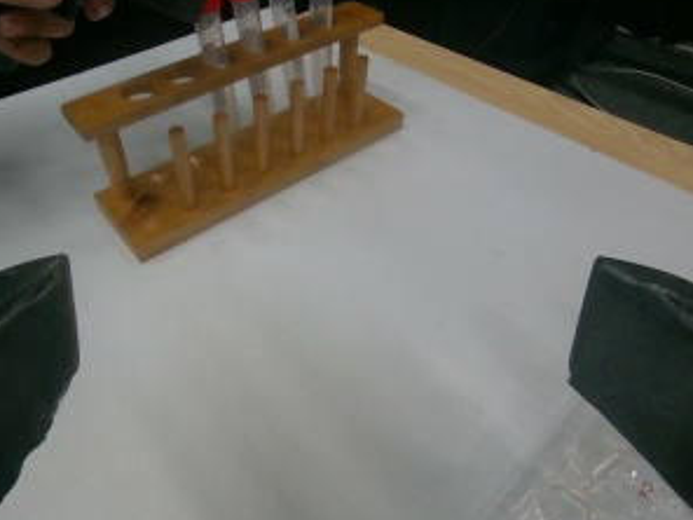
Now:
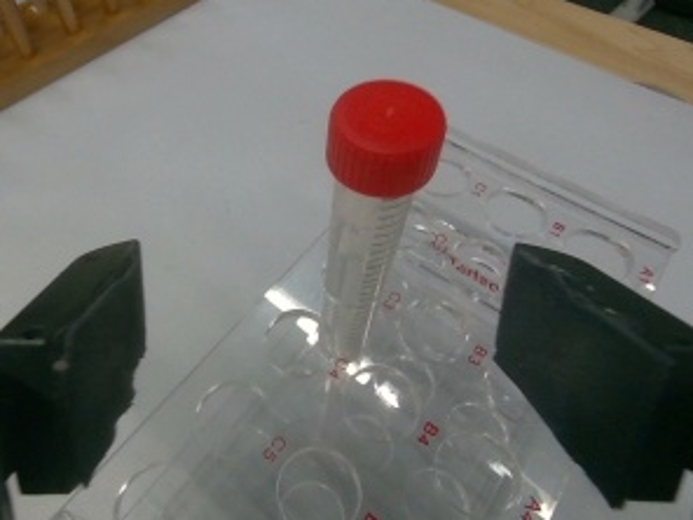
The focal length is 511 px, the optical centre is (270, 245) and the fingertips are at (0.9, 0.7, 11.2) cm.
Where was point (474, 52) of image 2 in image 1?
[649, 204]
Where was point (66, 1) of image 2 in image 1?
[300, 130]
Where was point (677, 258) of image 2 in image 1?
out of view
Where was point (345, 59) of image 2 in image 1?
[529, 200]
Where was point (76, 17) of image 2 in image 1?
[302, 143]
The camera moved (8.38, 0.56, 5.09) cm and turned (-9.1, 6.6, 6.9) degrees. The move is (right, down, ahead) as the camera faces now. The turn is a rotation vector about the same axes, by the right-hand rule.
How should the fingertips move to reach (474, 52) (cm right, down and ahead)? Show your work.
Match in image 1: (649, 204)
Lens distortion: small
Without the rotation = (649, 204) rotated by (9.1, -6.6, -6.9) degrees = (563, 86)
Disparity in x = 563 - 474 = 89 px
Pixels from centre = 563 - 270 = 293 px
Depth = (focal length × move right - pixels from centre × move ahead) / disparity = (511 × 8.38 - 293 × 5.09) / 89 = (4282.18 - 1491.37) / 89 = 2790.81 / 89 = 31.4 cm
Right of the camera = (x - centre x) × depth / focal length = (474 - 270) × 31.4 / 511 = 12.5 cm
Down from the camera = (y - centre y) × depth / focal length = (52 - 245) × 31.4 / 511 = -11.9 cm
Offset = (right, down, depth) - fingertips = (12.5, -11.9, 31.4) - (0.9, 0.7, 11.2) = (11.6, -12.6, 20.2) cm
Between the fingers? no
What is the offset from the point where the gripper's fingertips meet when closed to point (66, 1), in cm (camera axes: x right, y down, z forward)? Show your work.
Match in image 1: (300, 130)
Lens distortion: small
Without the rotation = (300, 130) rotated by (9.1, -6.6, -6.9) degrees = (221, 41)
Disparity in x = 221 - 66 = 155 px
Pixels from centre = 221 - 270 = -49 px
Depth = (focal length × move right - pixels from centre × move ahead) / disparity = (511 × 8.38 - (-49) × 5.09) / 155 = (4282.18 - (-249.41)) / 155 = 4531.59 / 155 = 29.2 cm
Right of the camera ≈ -11.8 cm
Down from the camera ≈ -14.1 cm
Offset = (right, down, depth) - fingertips = (-11.8, -14.1, 29.2) - (0.9, 0.7, 11.2) = (-12.7, -14.8, 18.0) cm
Between the fingers? no
